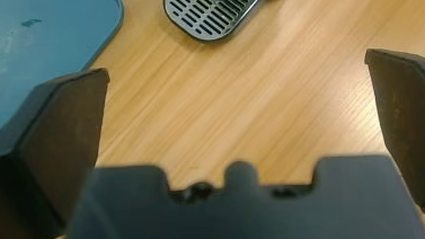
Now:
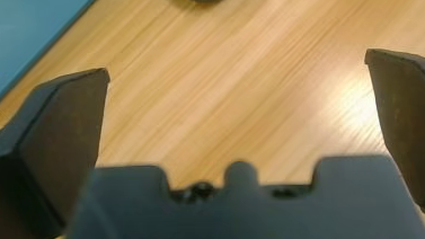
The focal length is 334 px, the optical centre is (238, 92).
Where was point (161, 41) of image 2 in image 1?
[173, 84]
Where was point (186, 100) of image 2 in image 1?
[201, 144]
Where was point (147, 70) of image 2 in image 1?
[160, 114]
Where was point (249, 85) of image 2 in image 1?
[263, 125]
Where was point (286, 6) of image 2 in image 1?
[296, 41]
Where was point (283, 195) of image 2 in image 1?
on the gripper
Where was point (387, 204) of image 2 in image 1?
on the gripper
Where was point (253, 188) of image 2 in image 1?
on the gripper
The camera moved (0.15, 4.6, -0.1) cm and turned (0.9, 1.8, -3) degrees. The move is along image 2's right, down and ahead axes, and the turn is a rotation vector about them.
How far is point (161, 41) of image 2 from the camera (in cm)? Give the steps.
In image 1: (173, 84)
Lens distortion: small
Without the rotation = (173, 84) rotated by (-0.9, -1.8, 3) degrees = (162, 86)
Disparity in y = 86 - 41 = 45 px
Pixels from centre = 86 - 92 = -6 px
Depth = (focal length · move down - pixels from centre · move ahead) / disparity = (334 · 4.6 - (-6) · (-0.1)) / 45 = (1536.4 - 0.6) / 45 = 1535.8 / 45 = 34.1 cm
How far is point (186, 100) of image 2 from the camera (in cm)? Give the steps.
In image 1: (201, 144)
Lens distortion: small
Without the rotation = (201, 144) rotated by (-0.9, -1.8, 3) degrees = (187, 147)
Disparity in y = 147 - 100 = 47 px
Pixels from centre = 147 - 92 = 55 px
Depth = (focal length · move down - pixels from centre · move ahead) / disparity = (334 · 4.6 - 55 · (-0.1)) / 47 = (1536.4 - (-5.5)) / 47 = 1541.9 / 47 = 32.8 cm
